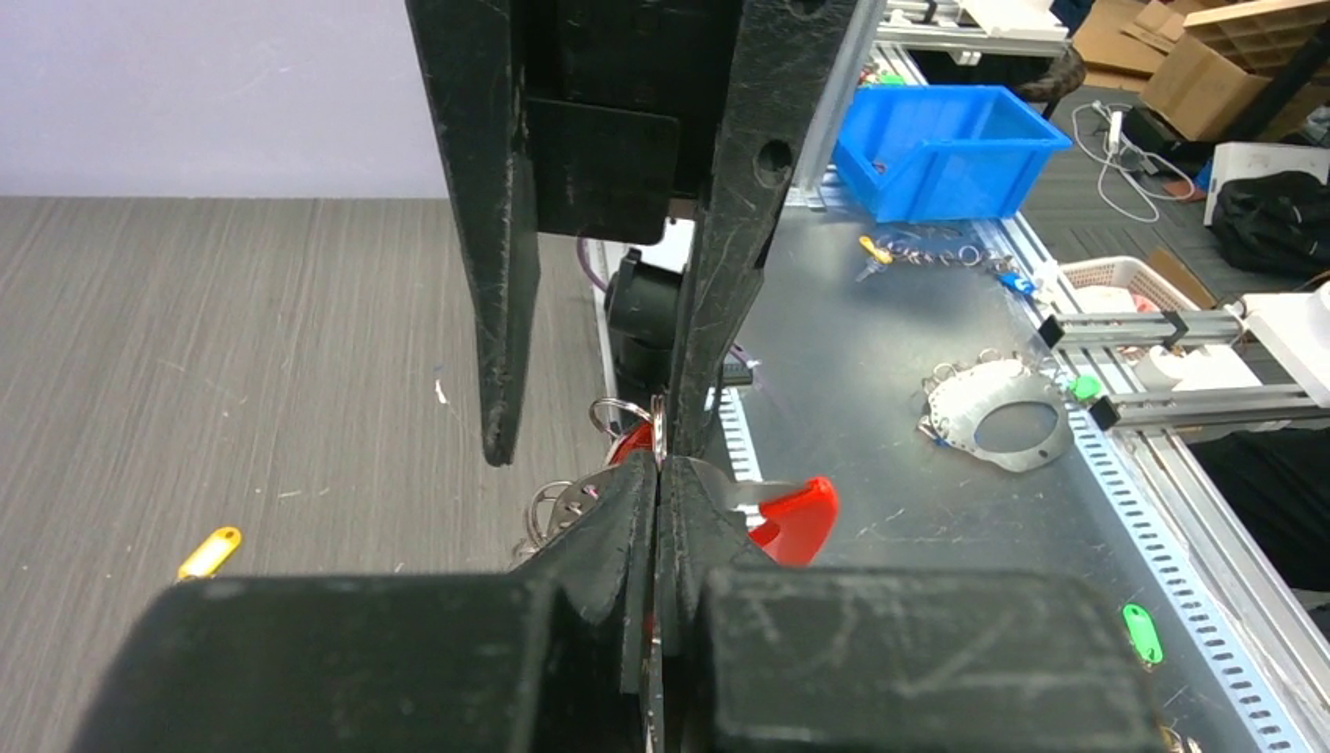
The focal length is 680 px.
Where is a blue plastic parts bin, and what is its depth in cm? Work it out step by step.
Position in the image: (944, 148)
Opposite edges: (835, 154), (1051, 154)
Apparent size = 1051 - 835 = 216 px
Actual size: about 25.5 cm
Distance = focal length * actual size / apparent size = 680 * 25.5 / 216 = 80.3 cm
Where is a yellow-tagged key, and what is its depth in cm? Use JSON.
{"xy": [218, 545], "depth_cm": 50.9}
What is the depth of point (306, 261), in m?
0.70
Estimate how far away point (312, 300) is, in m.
0.67
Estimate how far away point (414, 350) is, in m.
0.65
